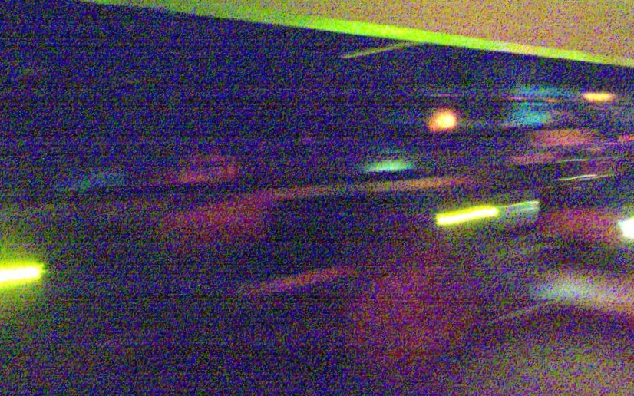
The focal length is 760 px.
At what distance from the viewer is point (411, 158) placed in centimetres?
407

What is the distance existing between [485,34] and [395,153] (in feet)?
2.59

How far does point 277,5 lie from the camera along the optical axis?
2.76 meters

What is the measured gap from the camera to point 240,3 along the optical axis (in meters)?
2.62

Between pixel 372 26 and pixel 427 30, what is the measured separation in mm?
395

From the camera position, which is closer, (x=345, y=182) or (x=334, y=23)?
(x=334, y=23)

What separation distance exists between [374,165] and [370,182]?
589mm

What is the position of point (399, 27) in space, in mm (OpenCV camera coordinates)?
(354, -719, 3348)

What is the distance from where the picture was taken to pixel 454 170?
189 inches

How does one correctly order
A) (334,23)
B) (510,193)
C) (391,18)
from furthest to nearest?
1. (510,193)
2. (391,18)
3. (334,23)

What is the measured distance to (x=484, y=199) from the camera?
516cm

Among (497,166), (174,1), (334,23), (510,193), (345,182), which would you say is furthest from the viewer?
(510,193)

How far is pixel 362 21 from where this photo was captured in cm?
312

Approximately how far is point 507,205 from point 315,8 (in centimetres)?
282

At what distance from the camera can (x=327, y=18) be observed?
9.72 ft

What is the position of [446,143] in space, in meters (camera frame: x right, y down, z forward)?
(0.66, -0.28, 4.07)

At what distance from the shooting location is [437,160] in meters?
4.34

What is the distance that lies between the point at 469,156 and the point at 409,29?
1.31 m

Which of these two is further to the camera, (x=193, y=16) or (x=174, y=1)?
(x=193, y=16)

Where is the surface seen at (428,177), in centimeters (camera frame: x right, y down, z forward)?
(67, -13, 479)

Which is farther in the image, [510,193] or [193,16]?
[510,193]

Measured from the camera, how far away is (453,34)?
365 centimetres

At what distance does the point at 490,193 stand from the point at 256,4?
282 centimetres
